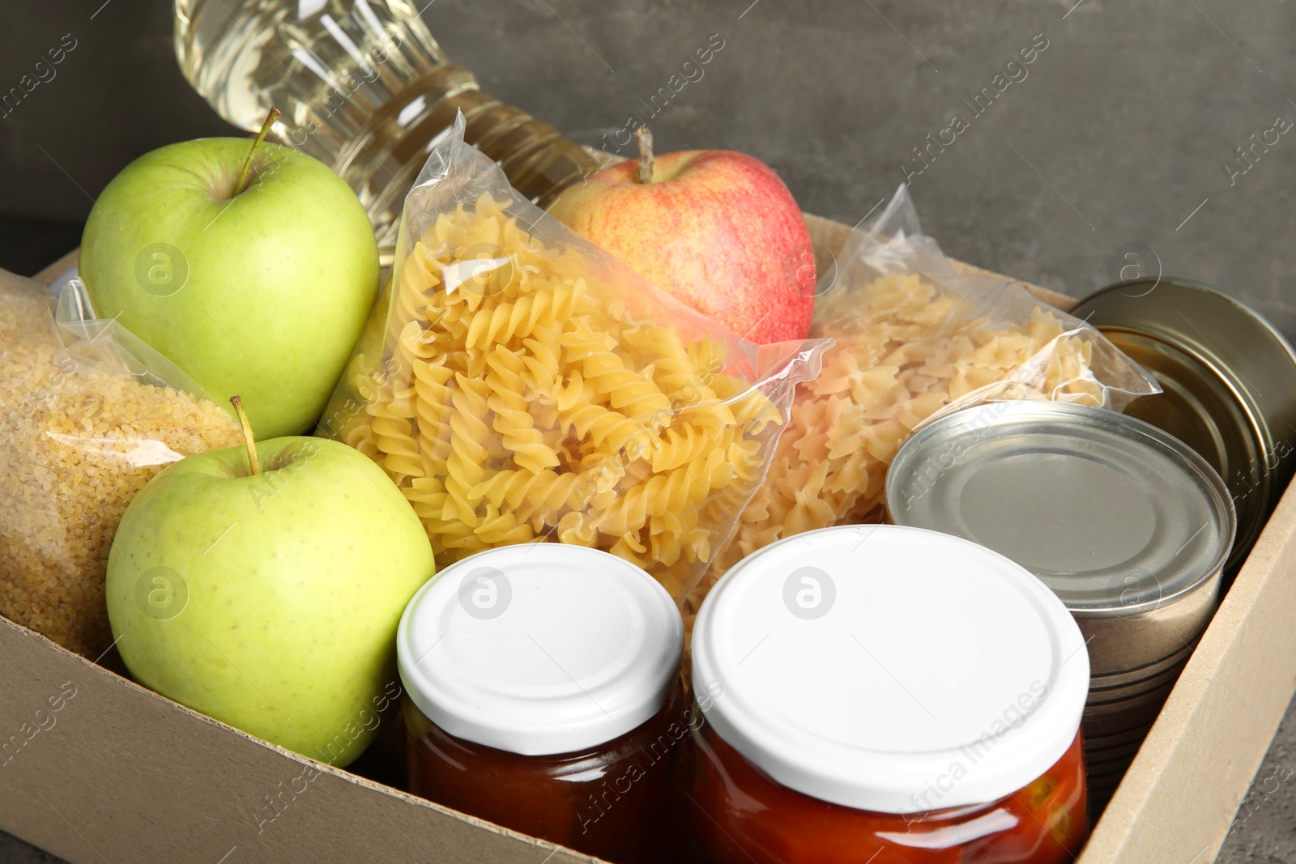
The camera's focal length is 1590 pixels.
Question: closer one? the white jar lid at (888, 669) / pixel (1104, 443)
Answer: The white jar lid at (888, 669)

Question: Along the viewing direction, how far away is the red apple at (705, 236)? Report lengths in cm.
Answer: 43.4 centimeters

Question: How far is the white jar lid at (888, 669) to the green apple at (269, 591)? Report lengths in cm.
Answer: 13.7 centimeters

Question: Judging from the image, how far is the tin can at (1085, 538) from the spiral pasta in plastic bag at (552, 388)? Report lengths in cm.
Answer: 13.2 centimeters

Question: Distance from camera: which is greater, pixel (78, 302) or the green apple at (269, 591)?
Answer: Pixel (78, 302)

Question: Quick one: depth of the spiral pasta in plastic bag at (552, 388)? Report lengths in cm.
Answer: 39.0 centimeters

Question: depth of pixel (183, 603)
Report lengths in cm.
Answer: 35.2 centimeters

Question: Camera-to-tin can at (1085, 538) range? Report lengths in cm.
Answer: 37.6 centimeters

